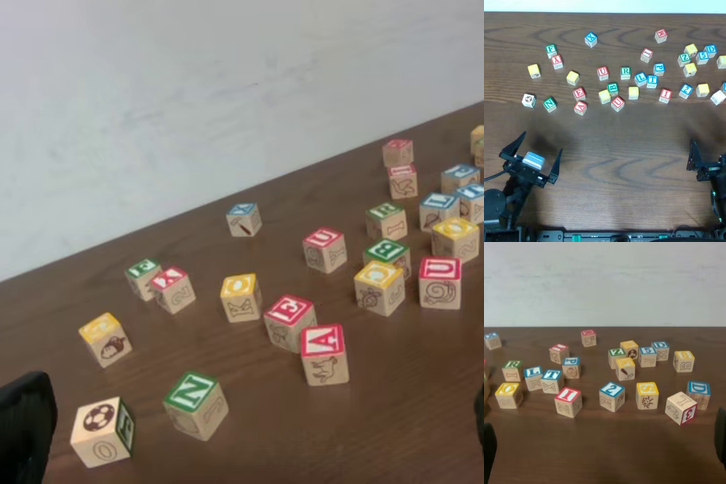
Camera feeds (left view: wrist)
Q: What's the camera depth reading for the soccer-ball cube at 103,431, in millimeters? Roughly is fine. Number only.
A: 282
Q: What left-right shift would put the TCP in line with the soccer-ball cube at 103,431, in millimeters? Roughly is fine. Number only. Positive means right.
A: -103
